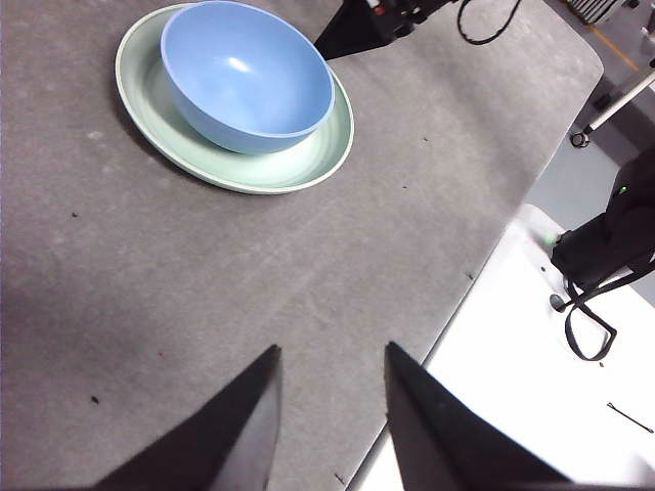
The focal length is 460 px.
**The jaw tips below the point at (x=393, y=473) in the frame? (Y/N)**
N.

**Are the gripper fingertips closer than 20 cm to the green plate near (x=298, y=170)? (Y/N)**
N

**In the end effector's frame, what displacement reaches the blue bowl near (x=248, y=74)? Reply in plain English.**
Travel 8.0 cm to the left, 6.9 cm up and 34.4 cm forward.

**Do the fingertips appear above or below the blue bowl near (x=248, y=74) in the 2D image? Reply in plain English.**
The fingertips appear below the blue bowl near (x=248, y=74) in the 2D image.

